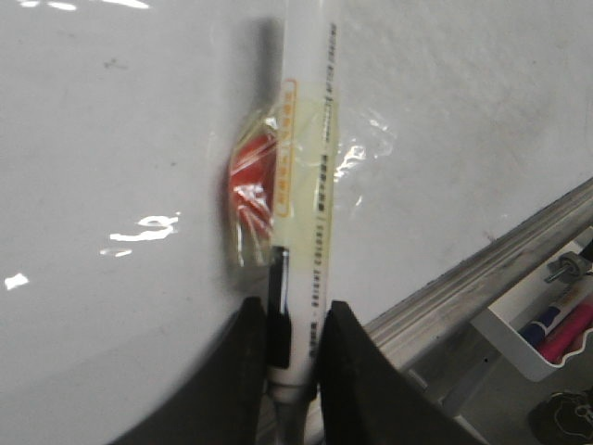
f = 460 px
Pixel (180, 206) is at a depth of 5.1 inches.
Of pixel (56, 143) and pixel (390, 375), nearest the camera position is pixel (390, 375).
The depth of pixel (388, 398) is 2.9 inches.
